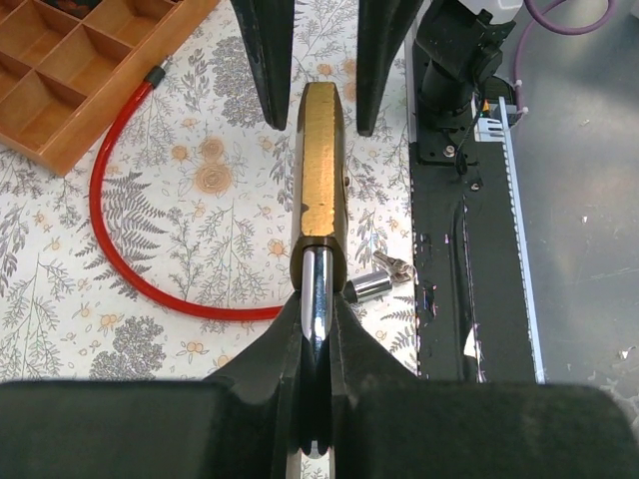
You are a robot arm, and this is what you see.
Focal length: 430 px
Input: how far is the brass padlock @ x=318, y=160 from pixel x=624, y=247 in real life
A) 510mm B) 988mm
Output: A
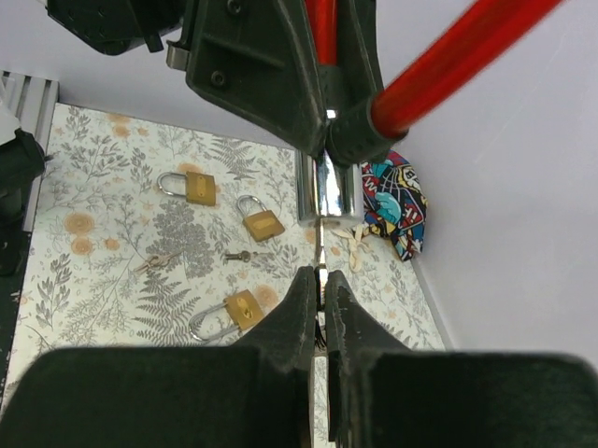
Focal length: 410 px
Input: how far is the silver lock cylinder @ x=329, y=190 from pixel x=238, y=197 in real life
A) 1850mm B) 1108mm C) 664mm D) 3089mm
Output: C
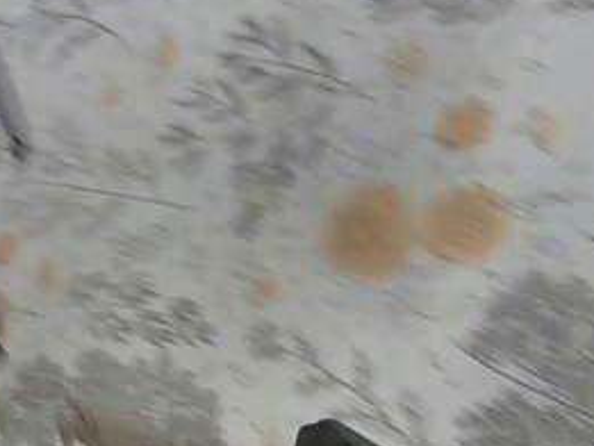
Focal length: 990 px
Input: how far is pixel x=369, y=76 from pixel x=55, y=365 in real life
A) 214mm B) 339mm
Output: A
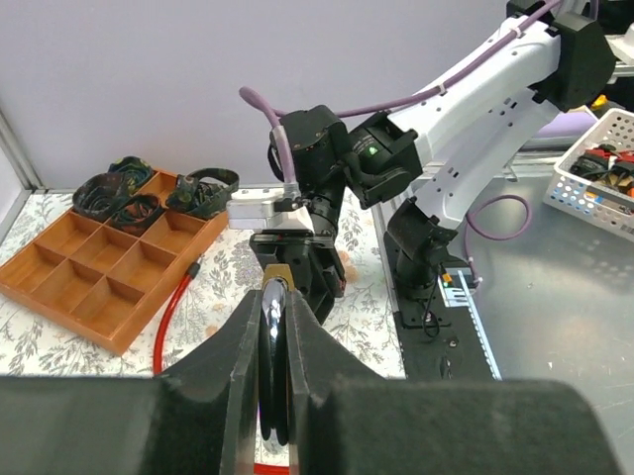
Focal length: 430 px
Input: how far is the orange tray @ x=105, y=287 from pixel x=77, y=272 in real life
A) 75mm B) 116mm
Output: A
